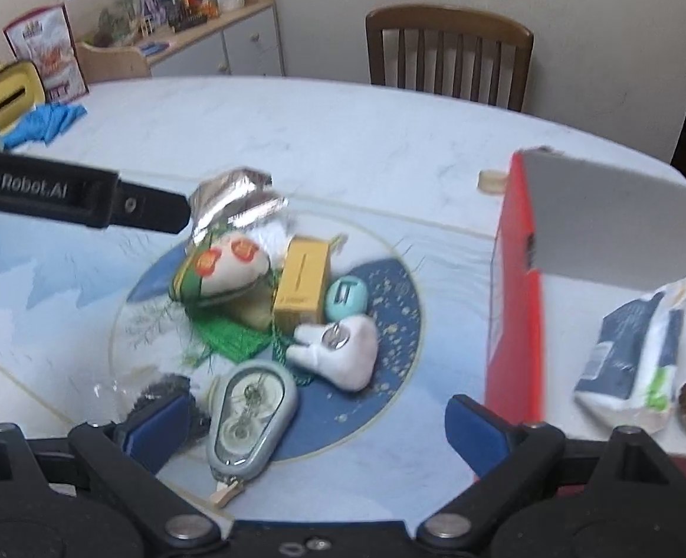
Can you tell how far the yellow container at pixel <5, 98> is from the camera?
The distance between the camera and the yellow container at pixel <5, 98> comes out to 62.5 centimetres.
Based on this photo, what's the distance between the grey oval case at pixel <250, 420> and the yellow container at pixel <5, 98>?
distance from the grey oval case at pixel <250, 420> to the yellow container at pixel <5, 98> is roughly 84.1 centimetres
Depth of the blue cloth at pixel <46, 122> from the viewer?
The estimated depth of the blue cloth at pixel <46, 122> from the camera is 62.8 centimetres.
